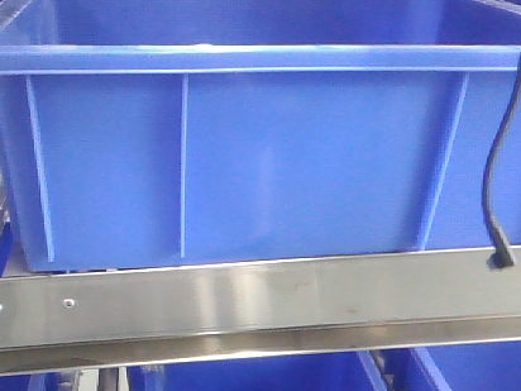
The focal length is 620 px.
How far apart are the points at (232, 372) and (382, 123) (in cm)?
66.0
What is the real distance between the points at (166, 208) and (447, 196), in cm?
22.0
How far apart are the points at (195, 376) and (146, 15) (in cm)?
57.4
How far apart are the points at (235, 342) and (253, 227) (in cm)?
13.0
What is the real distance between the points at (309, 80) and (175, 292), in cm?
19.3
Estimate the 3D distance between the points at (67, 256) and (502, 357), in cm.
85.1
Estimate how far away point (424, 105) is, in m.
0.445
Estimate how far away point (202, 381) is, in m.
1.053
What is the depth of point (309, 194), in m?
0.466
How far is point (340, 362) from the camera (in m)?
1.049
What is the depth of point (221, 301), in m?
0.515
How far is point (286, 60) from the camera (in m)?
0.403
